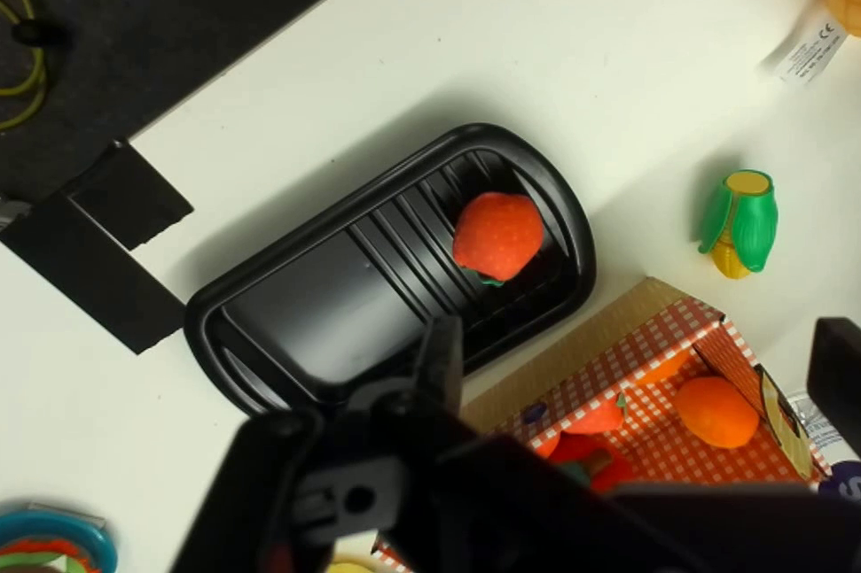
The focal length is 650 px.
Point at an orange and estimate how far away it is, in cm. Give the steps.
Location: (718, 411)
Edges: (685, 380), (746, 445)
Apparent size = √((746 − 685)² + (445 − 380)²) = 89 px
True size ≈ 6.1 cm
Depth = focal length × true size ÷ apparent size = 650 × 6.1 ÷ 89 = 44.6 cm
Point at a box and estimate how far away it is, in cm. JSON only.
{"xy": [646, 339], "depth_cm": 39.6}
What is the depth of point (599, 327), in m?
0.451
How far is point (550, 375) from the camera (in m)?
0.440
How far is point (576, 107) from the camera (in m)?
0.398
